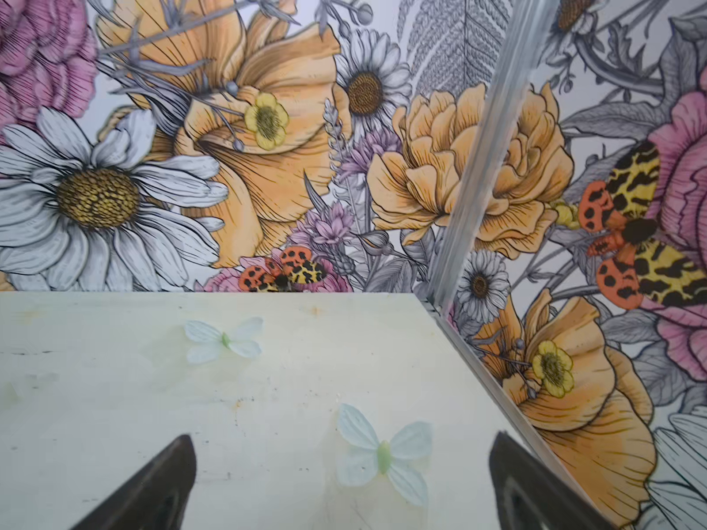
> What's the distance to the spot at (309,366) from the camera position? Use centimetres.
37.2 centimetres
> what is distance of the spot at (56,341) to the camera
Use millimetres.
337 millimetres
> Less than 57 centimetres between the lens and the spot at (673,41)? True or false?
True
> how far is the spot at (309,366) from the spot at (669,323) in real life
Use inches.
14.5 inches
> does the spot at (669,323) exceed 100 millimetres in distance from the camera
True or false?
True
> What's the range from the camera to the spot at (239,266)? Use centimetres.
49.7 centimetres
